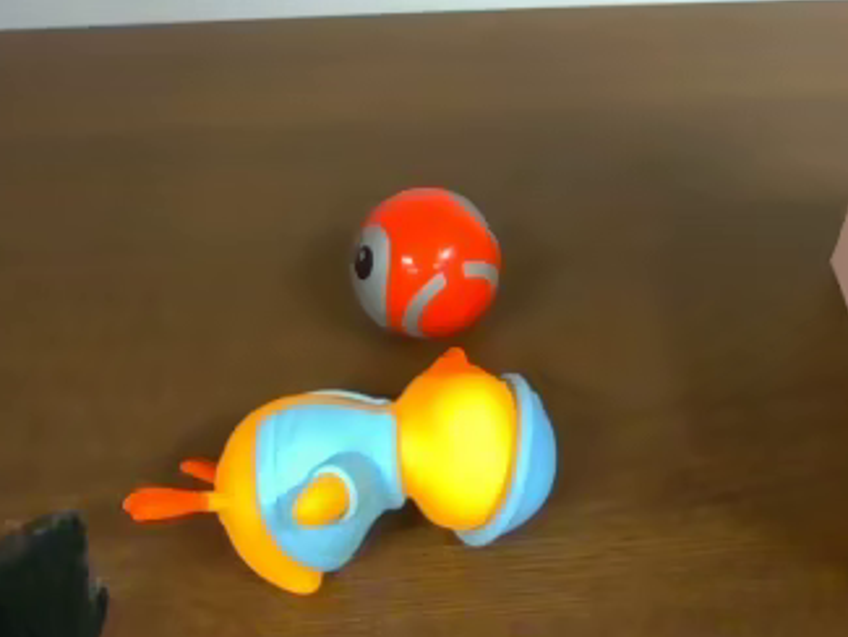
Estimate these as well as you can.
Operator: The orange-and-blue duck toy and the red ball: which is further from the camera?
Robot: the red ball
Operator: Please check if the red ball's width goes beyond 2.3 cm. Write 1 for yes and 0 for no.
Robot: 1
